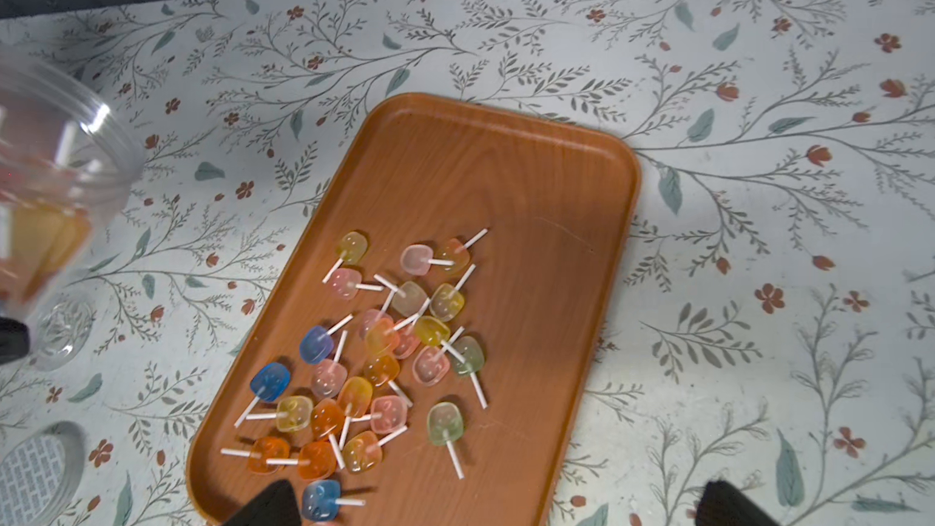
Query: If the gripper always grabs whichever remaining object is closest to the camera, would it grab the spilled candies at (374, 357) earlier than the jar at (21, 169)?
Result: No
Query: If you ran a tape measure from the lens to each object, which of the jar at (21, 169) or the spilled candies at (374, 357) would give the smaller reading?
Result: The jar
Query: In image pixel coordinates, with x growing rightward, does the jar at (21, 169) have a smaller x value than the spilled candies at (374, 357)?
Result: Yes
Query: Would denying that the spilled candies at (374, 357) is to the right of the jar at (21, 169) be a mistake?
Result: Yes
